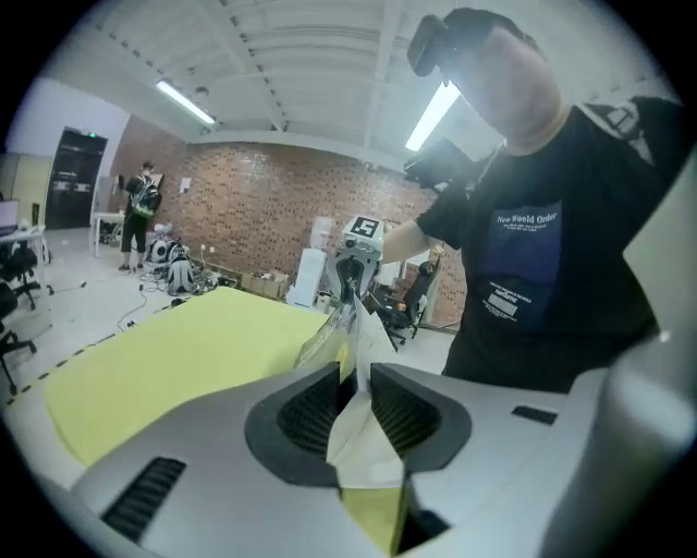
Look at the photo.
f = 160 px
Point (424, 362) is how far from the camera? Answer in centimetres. Close to 185 cm.
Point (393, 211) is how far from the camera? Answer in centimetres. It's about 255 cm away.
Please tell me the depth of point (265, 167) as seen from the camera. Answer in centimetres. It's about 231 cm away.
